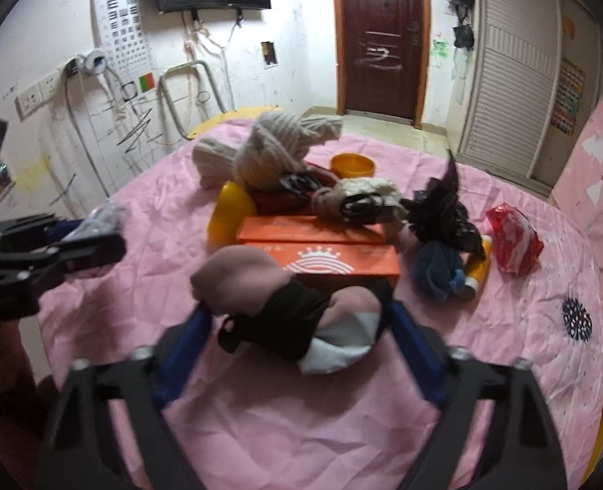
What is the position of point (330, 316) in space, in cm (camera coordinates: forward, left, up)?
(9.8, -1.2, -3.0)

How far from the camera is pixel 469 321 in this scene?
121mm

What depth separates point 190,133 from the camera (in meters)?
0.881

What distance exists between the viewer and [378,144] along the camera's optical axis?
257 millimetres

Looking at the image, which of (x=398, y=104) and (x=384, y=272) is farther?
(x=398, y=104)

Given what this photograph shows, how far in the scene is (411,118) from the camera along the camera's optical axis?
6.883ft

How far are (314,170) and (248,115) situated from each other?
0.938m

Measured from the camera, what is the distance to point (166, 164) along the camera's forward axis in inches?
10.72

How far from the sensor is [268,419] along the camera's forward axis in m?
0.096

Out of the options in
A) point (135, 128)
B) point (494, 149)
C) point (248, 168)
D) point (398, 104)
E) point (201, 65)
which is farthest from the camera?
point (398, 104)

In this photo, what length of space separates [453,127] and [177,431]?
2403 millimetres

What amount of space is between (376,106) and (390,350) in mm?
2620

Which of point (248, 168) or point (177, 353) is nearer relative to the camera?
point (177, 353)

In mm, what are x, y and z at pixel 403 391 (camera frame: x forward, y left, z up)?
(101, -52, -75)

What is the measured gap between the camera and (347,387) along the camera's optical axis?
106 millimetres

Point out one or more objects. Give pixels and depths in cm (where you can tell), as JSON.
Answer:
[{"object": "cream cloth", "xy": [368, 193], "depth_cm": 15.6}, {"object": "blue cloth", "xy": [436, 268], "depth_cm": 12.5}, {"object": "red crumpled wrapper", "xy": [514, 239]}]

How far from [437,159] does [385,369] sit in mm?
223

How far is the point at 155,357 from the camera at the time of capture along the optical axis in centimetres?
6.5
